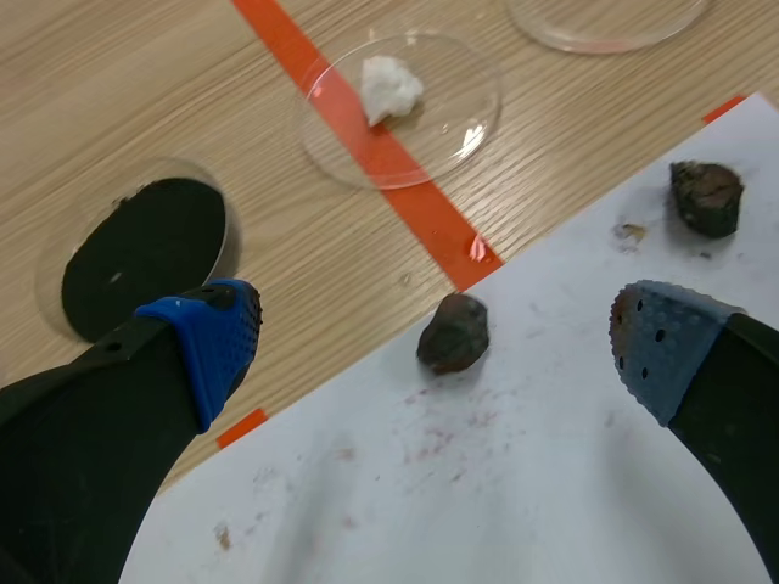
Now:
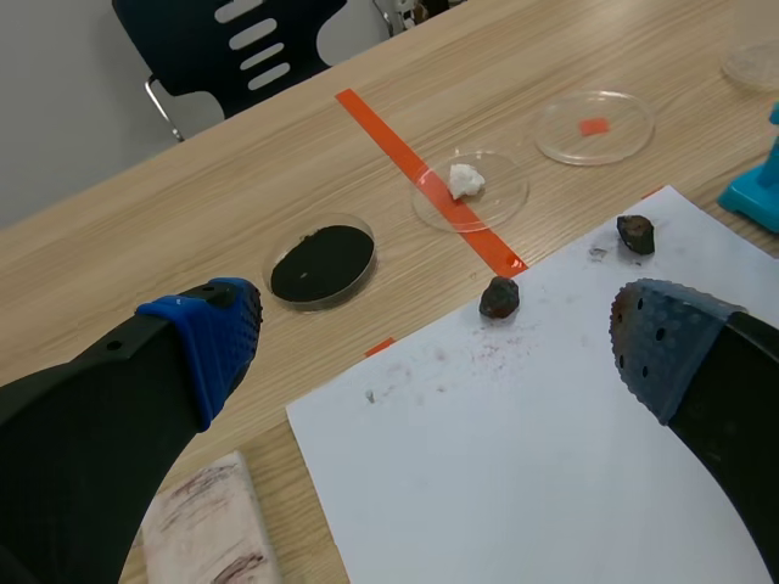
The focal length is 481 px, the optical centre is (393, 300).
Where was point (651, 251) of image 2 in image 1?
[731, 230]
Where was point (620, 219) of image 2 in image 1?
[677, 171]
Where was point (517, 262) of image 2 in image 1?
[484, 251]
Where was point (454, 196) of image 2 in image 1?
[371, 119]
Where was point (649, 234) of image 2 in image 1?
[735, 202]
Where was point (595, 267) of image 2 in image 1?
[627, 261]
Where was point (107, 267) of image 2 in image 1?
out of view
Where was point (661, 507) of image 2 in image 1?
out of view
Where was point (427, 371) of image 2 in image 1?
[325, 483]
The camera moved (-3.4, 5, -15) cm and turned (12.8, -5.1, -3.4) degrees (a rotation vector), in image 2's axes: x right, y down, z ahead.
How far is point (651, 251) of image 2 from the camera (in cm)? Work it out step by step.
In image 1: (731, 230)
Lens distortion: small
Without the rotation = (731, 230) rotated by (-12.8, 5.1, 3.4) degrees = (799, 360)
Parallax in x = 799 - 651 = 148 px
Pixels from centre = 799 - 393 = 406 px
Depth = (focal length * move right - pixels from centre * move ahead) / parallax = (481 * (-3.4) - 406 * (-15)) / 148 = (-1635.4 - (-6090)) / 148 = 4454.6 / 148 = 30.1 cm
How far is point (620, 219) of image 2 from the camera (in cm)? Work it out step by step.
In image 1: (677, 171)
Lens distortion: small
Without the rotation = (677, 171) rotated by (-12.8, 5.1, 3.4) degrees = (732, 296)
Parallax in x = 732 - 620 = 112 px
Pixels from centre = 732 - 393 = 339 px
Depth = (focal length * move right - pixels from centre * move ahead) / parallax = (481 * (-3.4) - 339 * (-15)) / 112 = (-1635.4 - (-5085)) / 112 = 3449.6 / 112 = 30.8 cm
